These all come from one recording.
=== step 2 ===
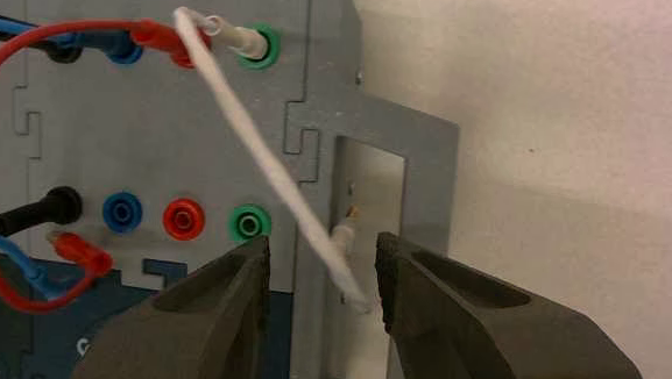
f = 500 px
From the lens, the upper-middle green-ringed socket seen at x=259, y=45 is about 142 millimetres away.
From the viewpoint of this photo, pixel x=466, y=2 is 221 millimetres away.
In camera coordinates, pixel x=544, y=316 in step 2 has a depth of 87 millimetres.
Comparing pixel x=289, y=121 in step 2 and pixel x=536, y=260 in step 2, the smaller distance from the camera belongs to pixel x=289, y=121 in step 2.
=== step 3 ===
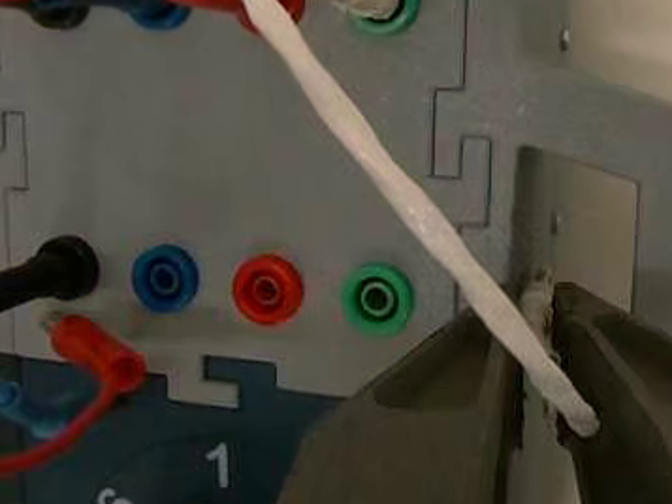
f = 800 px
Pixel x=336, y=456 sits 80 millimetres from the camera.
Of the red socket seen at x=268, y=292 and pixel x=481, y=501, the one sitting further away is the red socket seen at x=268, y=292.
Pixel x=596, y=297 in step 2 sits 234 millimetres from the camera.
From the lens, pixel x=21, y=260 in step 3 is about 186 millimetres away.
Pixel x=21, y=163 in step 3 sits 180 millimetres from the camera.
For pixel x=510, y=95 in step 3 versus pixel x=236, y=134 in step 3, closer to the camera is pixel x=510, y=95 in step 3.
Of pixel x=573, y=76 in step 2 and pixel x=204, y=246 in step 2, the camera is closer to pixel x=204, y=246 in step 2.
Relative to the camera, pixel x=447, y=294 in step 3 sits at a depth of 150 millimetres.
